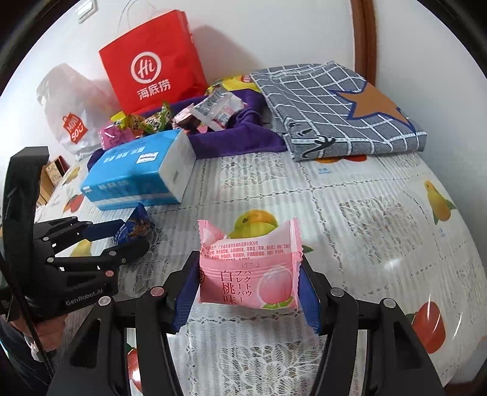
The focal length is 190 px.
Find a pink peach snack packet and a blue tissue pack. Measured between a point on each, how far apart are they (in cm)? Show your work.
Pink peach snack packet: pixel (252, 273), depth ≈ 9.1 cm
Blue tissue pack: pixel (149, 171), depth ≈ 16.7 cm
Offset in the image plane ≈ 12.2 cm
Depth offset = 16.7 - 9.1 = 7.6 cm
Total distance = √(offset in the image plane² + depth offset²) = √(12.2² + 7.6²) = 14.4 cm
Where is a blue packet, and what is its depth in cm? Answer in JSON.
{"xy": [137, 226], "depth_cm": 17.2}
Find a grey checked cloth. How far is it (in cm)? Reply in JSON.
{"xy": [318, 122], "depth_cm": 22.0}
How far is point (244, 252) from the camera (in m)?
0.097
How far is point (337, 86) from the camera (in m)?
0.314
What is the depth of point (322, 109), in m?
0.263
